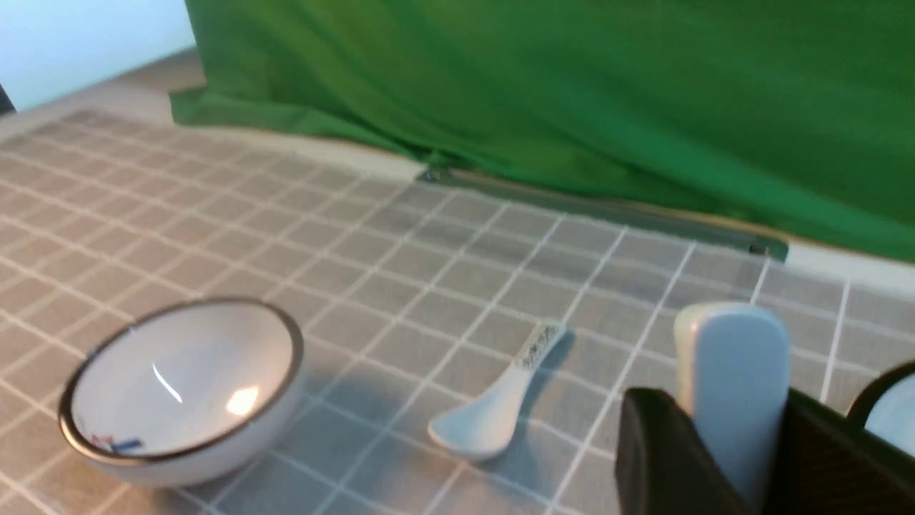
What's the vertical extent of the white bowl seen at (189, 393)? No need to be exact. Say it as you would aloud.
Five centimetres
